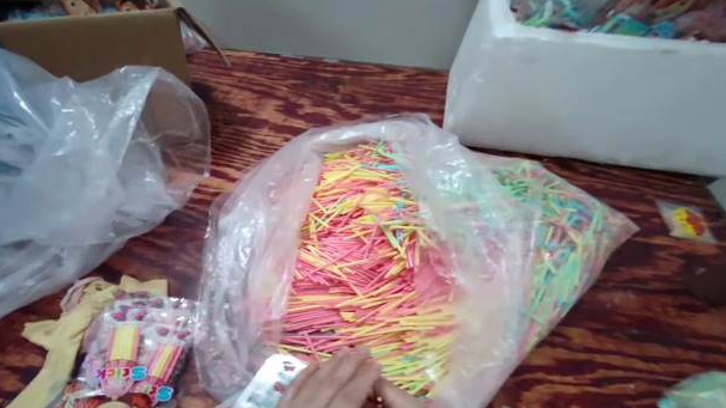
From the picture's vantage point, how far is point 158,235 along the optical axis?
19.79 inches

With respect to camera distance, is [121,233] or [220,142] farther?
[220,142]

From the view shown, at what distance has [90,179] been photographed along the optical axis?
303mm

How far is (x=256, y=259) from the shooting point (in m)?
0.403

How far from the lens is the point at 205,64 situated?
3.203 feet

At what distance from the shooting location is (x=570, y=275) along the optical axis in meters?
0.485

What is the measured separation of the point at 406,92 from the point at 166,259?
0.794 metres

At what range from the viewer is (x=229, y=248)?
0.420 meters

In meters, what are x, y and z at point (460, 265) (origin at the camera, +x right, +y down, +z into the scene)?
(0.101, 0.090, 0.419)

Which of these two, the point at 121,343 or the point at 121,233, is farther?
the point at 121,233

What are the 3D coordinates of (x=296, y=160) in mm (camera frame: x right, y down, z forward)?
(-104, -86, 582)

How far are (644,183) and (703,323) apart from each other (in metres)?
0.356

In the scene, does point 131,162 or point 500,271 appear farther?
point 131,162

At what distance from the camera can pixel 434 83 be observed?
3.526ft

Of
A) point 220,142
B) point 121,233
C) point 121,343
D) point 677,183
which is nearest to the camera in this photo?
point 121,343

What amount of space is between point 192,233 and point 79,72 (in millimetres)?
336

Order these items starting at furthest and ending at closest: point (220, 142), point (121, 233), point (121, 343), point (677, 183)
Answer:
1. point (677, 183)
2. point (220, 142)
3. point (121, 233)
4. point (121, 343)

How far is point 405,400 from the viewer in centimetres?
29.1

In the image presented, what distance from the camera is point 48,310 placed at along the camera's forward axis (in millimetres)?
369

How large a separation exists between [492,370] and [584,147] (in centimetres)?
60.5

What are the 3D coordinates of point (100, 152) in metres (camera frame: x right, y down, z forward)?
(-0.233, -0.063, 0.309)

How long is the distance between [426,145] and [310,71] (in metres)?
0.637

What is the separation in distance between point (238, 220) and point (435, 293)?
263 mm
